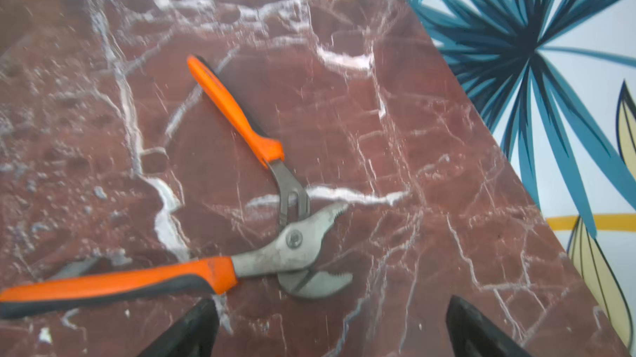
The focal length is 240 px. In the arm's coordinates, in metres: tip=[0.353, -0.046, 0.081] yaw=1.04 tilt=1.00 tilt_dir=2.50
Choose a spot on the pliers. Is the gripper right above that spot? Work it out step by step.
Pliers: pixel (292, 241)
Spot straight below the gripper: (313, 313)
Error right in the picture ≈ -0.018 m
Error up in the picture ≈ 0.038 m
Picture right, in the arm's axes = (cos(yaw), sin(yaw)) = (cos(1.04), sin(1.04)) = (0.506, 0.862)
Picture up, in the arm's axes = (-sin(yaw), cos(yaw)) = (-0.862, 0.506)
Move = error right · picture right + error up · picture up = -0.018 · (0.506, 0.862) + 0.038 · (-0.862, 0.506) = (-0.042, 0.004) m
Target = tip + move = (0.353, -0.046) + (-0.042, 0.004) = (0.311, -0.042) m
Length of the move = √((-0.042)² + 0.004²) = 0.042 m
Lined up (within 0.02 m)? 0.042 ≥ 0.02, so no
